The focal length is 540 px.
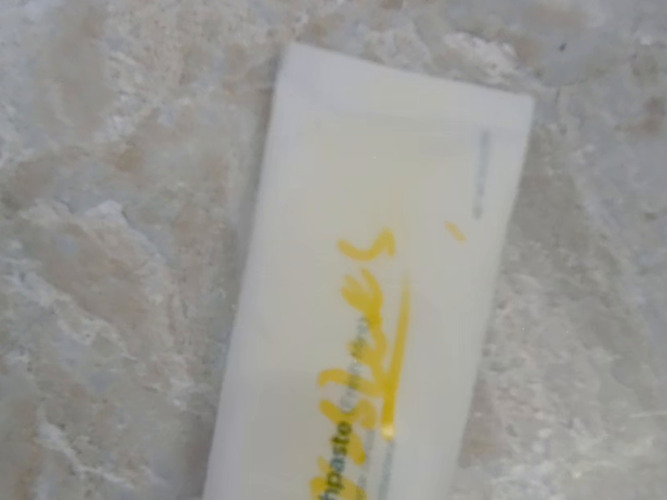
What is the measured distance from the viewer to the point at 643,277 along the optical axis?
0.366 feet

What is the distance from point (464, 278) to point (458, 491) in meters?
0.037

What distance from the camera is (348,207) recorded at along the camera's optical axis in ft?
0.323

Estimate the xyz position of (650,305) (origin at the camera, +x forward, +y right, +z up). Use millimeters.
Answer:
(110, 60, -11)

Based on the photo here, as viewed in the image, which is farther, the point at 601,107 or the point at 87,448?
the point at 601,107

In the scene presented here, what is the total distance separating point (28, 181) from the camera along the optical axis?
0.104 metres

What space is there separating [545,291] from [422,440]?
0.038 m

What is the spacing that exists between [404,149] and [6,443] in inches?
3.49

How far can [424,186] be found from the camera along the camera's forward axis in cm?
10.0

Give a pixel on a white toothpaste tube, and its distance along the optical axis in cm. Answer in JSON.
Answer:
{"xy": [370, 321], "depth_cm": 9.2}

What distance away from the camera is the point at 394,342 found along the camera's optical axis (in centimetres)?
9.2

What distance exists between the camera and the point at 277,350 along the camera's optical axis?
0.298 ft

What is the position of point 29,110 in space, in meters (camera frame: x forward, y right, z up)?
(0.107, -0.060, 0.025)

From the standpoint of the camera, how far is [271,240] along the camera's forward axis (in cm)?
9.8

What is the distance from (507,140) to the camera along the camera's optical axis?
107 mm

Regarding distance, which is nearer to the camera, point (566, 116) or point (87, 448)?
point (87, 448)

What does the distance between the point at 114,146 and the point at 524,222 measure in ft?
0.267
